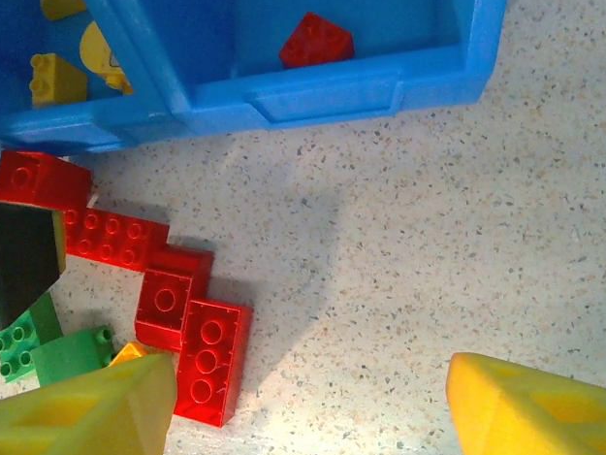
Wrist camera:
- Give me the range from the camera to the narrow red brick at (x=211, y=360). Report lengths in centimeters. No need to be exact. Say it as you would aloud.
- twenty-one centimetres
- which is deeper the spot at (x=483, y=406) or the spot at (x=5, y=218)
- the spot at (x=5, y=218)
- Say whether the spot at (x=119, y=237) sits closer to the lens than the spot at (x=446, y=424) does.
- nope
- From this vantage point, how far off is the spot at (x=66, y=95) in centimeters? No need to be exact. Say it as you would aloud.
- twenty-five centimetres
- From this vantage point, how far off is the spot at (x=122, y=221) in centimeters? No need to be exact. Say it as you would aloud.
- twenty-three centimetres
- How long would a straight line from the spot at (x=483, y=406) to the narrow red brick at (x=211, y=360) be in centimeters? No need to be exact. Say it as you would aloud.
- sixteen centimetres
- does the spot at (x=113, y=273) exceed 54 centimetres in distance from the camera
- nope
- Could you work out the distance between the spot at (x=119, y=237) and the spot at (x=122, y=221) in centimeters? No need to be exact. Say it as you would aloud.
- one centimetre
